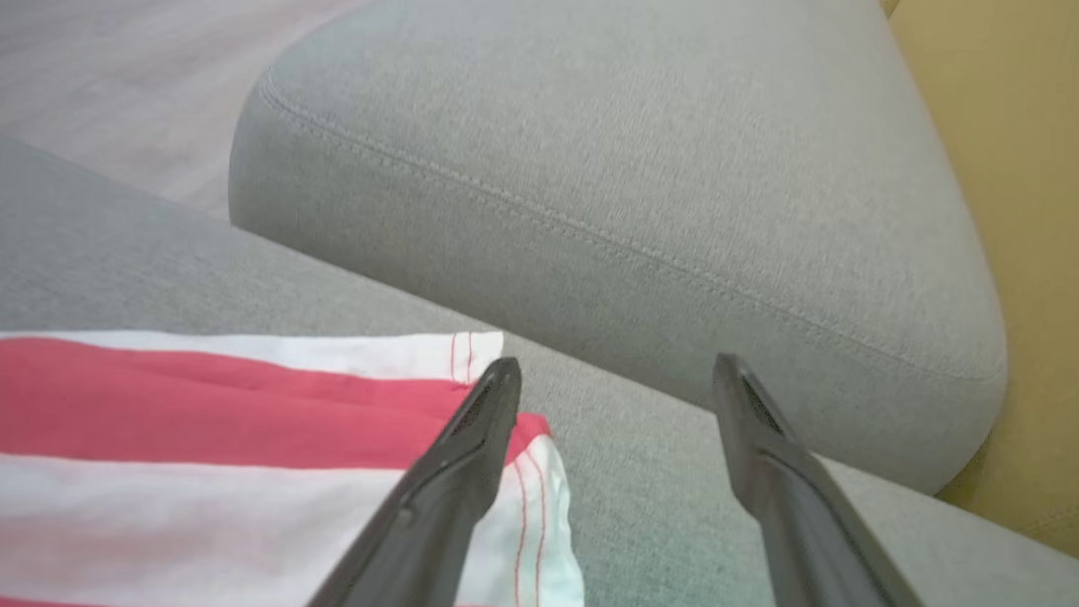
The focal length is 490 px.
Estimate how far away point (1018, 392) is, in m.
0.338
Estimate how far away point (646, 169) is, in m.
0.296
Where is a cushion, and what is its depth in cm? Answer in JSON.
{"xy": [617, 155], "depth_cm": 29.7}
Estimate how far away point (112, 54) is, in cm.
75.1
